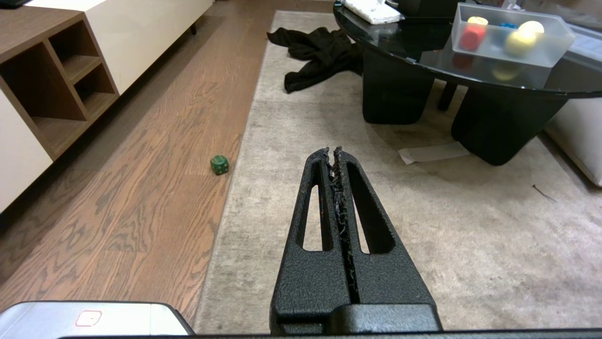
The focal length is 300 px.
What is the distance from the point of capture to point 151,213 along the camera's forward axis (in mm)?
902

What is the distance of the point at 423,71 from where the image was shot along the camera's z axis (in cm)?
72.5

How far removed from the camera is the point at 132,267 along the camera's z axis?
0.779m

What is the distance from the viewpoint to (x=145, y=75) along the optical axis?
1491mm

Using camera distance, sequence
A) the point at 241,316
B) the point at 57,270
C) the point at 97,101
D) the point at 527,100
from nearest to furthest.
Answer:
the point at 241,316 → the point at 57,270 → the point at 527,100 → the point at 97,101

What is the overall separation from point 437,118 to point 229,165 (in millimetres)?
866

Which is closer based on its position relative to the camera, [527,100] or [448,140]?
[527,100]

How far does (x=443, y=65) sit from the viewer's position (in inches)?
28.58

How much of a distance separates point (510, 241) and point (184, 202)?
0.949 meters

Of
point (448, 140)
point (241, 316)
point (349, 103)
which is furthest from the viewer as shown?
point (349, 103)

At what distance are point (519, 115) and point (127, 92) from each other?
59.13 inches

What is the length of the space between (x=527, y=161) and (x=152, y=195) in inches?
51.09

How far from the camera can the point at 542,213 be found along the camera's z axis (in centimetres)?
94.5

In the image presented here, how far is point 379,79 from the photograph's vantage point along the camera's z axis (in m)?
1.099

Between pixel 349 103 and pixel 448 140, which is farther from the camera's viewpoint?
pixel 349 103

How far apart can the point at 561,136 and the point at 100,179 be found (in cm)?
163.9

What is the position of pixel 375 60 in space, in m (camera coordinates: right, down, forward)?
(0.259, -0.371, 1.059)

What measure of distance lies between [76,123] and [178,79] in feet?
1.888

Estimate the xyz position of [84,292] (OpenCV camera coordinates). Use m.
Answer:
(-0.509, 0.292, 0.732)

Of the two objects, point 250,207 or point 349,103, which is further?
point 349,103

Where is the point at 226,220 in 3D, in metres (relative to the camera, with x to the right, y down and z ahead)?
(-0.209, 0.144, 0.887)

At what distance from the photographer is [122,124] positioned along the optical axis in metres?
1.204

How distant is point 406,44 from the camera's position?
80.8 centimetres
